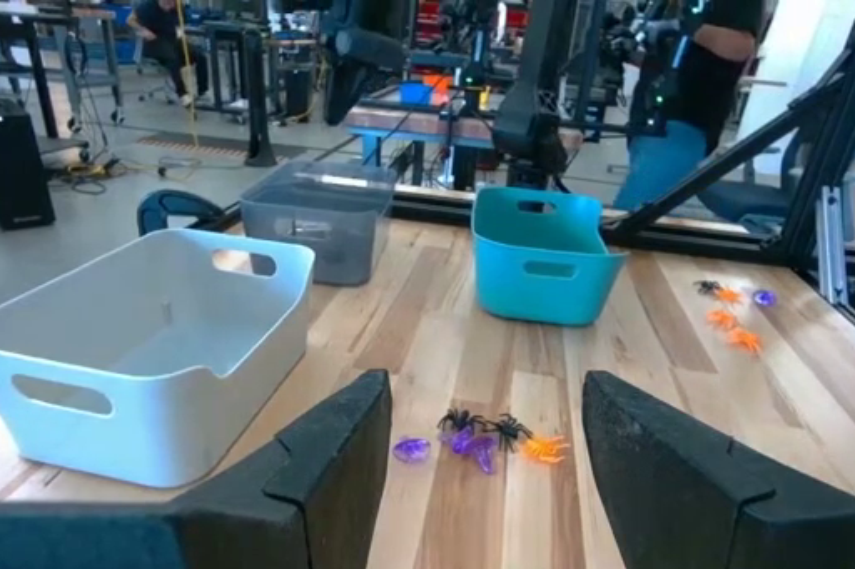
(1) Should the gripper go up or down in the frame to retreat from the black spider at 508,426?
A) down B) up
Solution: B
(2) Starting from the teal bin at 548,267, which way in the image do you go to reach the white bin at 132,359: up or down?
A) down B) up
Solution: A
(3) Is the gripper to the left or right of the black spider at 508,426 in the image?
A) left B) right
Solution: A
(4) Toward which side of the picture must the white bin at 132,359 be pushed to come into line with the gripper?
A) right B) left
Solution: A
